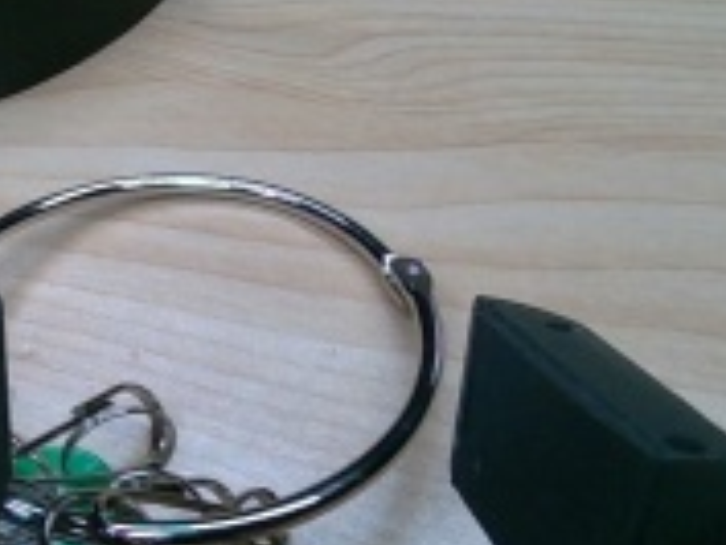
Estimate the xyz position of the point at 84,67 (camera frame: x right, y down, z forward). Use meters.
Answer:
(-0.065, -0.049, 0.204)

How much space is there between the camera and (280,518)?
10.7cm

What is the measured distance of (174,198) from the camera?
0.572ft

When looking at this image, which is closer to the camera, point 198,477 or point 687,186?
point 198,477

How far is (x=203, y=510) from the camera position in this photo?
0.117 meters

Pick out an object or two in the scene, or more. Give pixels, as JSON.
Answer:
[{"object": "key ring", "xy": [219, 350]}]

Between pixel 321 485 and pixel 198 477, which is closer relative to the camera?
pixel 321 485

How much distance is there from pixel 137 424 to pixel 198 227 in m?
0.045

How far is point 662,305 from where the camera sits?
15.7 cm

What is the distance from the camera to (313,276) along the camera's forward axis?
0.161m

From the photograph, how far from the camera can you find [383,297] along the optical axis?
0.517ft

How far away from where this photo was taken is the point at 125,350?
14.9 centimetres

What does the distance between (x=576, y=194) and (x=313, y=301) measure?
0.052 meters

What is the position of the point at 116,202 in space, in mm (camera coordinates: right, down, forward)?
(-49, -14, 174)

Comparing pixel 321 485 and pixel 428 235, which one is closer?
pixel 321 485

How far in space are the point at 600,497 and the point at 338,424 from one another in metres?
0.065

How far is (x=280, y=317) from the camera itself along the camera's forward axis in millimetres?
154

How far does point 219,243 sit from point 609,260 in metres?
0.067
